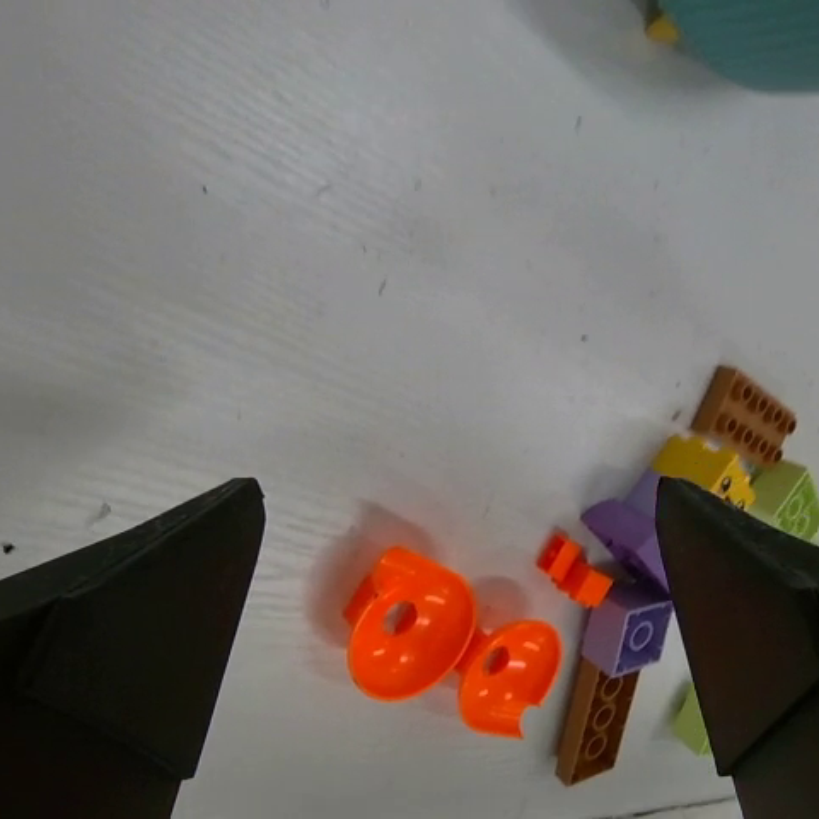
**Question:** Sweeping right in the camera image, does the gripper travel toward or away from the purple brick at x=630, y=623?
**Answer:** toward

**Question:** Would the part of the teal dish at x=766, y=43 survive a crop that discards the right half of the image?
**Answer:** no

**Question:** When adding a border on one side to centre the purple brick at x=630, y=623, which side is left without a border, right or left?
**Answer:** left

